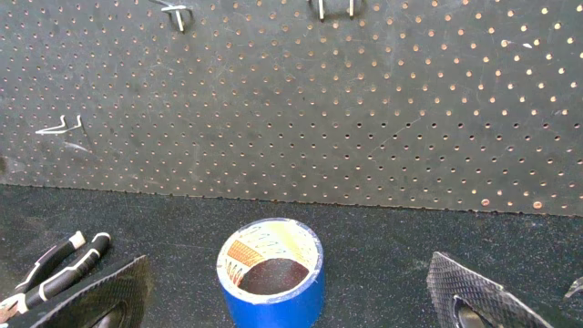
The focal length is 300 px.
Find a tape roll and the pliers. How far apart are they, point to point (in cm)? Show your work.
Tape roll: at (270, 261), depth: about 30.8 cm
Pliers: at (37, 288), depth: about 29.3 cm
Gap in the image plane: about 23.0 cm
Depth gap = 30.8 - 29.3 = 1.5 cm
Total distance = sqrt(gap in the image plane^2 + depth gap^2) = sqrt(23.0^2 + 1.5^2) = 23.0 cm
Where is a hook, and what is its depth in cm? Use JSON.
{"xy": [47, 131], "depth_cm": 43.3}
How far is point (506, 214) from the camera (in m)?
0.339
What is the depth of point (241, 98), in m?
0.350
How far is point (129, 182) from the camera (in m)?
0.442
